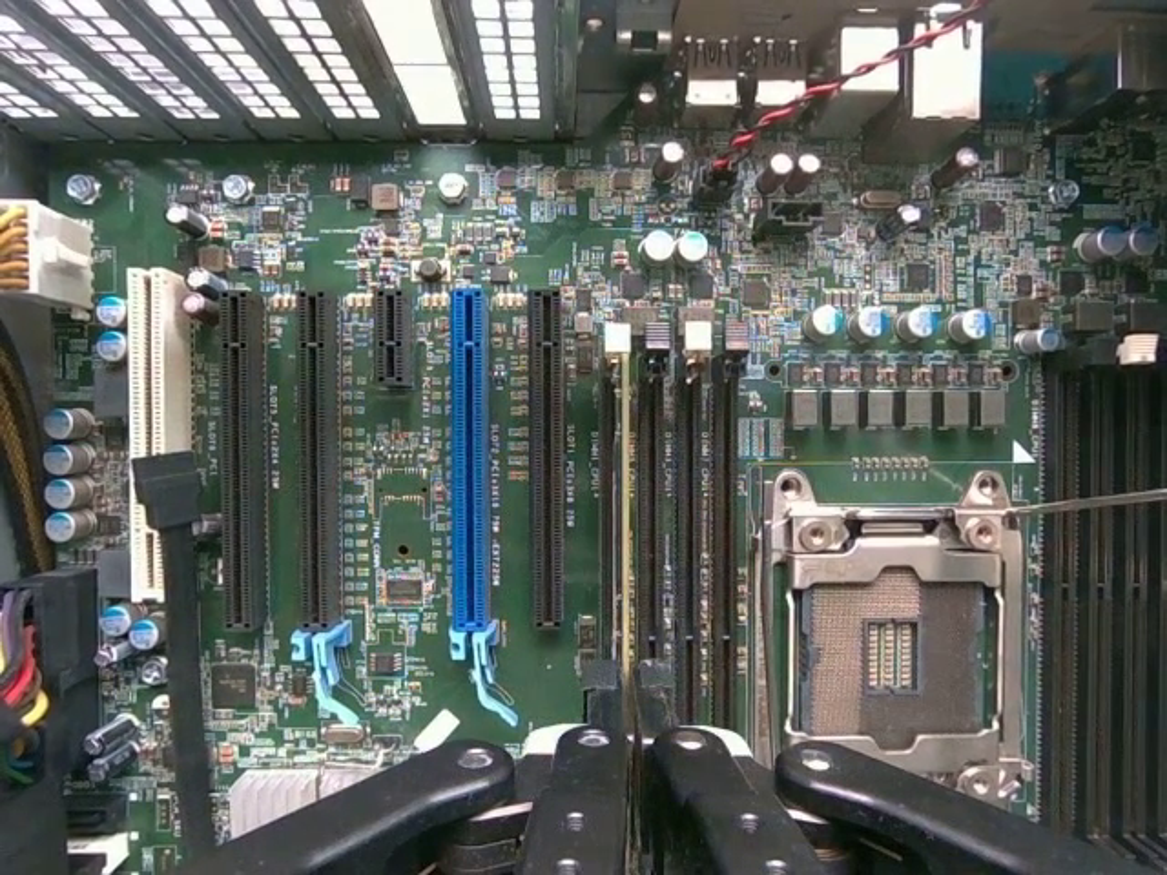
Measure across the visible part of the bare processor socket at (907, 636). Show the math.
Real size ≈ 7.1 cm
Endpoints: (771, 640), (1021, 633)
Size in the image = √((1021 - 771)² + (640 - 633)²) = 250 px
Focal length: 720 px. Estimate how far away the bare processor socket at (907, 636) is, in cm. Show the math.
Distance = focal length × real size / size in the image = 720 × 7.1 / 250 = 20.4 cm
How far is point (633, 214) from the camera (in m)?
0.20
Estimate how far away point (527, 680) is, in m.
0.20
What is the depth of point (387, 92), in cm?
16.9
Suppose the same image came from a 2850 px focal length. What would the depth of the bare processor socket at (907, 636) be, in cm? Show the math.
Distance = focal length × real size / size in the image = 2850 × 7.1 / 250 = 80.9 cm
